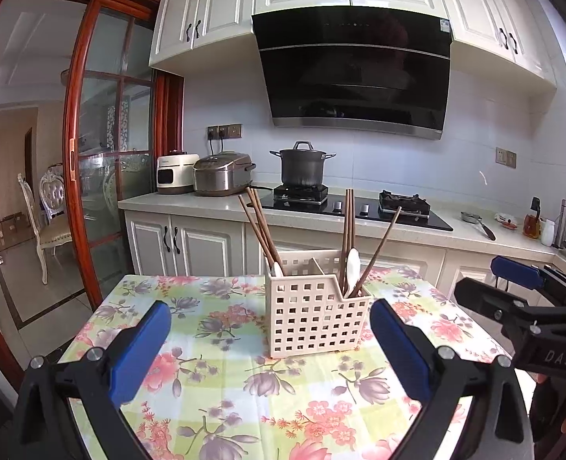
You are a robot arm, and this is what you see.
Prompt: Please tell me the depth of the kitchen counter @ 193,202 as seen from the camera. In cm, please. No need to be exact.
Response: 103 centimetres

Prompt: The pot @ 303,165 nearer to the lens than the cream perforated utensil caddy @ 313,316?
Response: nope

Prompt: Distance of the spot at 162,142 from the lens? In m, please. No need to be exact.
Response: 1.48 metres

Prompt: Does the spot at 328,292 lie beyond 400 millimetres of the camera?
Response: nope

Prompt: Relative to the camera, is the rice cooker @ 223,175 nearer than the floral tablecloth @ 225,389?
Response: nope

